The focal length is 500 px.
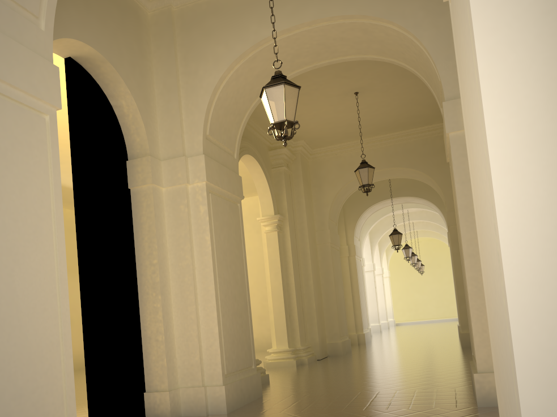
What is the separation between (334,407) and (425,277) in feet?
115

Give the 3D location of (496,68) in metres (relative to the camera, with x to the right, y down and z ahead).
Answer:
(0.97, -0.61, 2.33)

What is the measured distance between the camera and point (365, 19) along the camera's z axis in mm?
7650

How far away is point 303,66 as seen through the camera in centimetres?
899

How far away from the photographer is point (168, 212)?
788 centimetres

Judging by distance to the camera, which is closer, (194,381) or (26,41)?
(26,41)

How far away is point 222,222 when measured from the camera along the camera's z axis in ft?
26.9

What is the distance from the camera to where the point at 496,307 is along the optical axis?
2640 millimetres

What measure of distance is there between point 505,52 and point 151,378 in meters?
6.50

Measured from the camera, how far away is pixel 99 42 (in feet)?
23.4

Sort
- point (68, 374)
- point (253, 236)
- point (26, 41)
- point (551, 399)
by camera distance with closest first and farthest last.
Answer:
point (551, 399) → point (68, 374) → point (26, 41) → point (253, 236)

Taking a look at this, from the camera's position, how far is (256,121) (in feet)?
44.8

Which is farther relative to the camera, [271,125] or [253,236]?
[253,236]

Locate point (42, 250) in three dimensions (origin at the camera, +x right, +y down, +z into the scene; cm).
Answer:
(-211, 38, 441)

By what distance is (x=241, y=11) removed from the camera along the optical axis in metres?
8.16

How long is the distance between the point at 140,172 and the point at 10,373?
4.36 meters

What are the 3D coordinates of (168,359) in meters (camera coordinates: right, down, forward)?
(-1.65, 2.25, 7.19)

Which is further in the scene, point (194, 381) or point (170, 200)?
point (170, 200)

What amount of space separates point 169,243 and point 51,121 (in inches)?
127

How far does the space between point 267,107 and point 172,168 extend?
8.58 ft

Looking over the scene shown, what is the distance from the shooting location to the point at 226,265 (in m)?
8.08

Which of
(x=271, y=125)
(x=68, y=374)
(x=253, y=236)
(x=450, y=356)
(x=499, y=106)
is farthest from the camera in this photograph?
(x=253, y=236)

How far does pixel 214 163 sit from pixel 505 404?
20.6 ft
